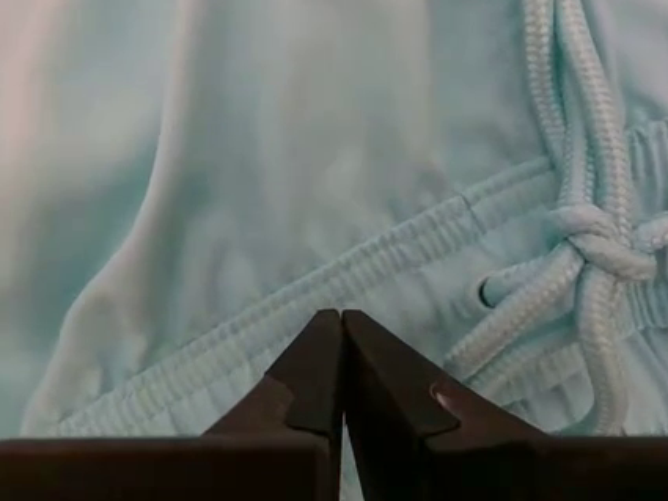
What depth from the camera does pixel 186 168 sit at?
116mm

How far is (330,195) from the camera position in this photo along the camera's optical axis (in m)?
0.118

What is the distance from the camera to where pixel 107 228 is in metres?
0.119

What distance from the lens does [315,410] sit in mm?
65

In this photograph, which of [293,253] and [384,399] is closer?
[384,399]

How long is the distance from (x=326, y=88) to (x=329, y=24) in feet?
0.049

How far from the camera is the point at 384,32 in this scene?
0.119 m

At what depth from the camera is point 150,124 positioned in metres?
0.117

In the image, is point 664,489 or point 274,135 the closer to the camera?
point 664,489

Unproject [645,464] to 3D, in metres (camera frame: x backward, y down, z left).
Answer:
(-0.037, 0.015, -0.021)

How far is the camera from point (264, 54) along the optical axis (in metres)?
0.116

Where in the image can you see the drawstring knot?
(601, 242)

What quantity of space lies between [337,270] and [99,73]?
0.075 meters

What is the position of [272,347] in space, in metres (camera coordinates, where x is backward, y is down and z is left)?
(-0.117, 0.022, 0.014)

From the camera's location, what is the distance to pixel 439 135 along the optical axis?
0.391ft

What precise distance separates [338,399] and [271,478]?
41 millimetres
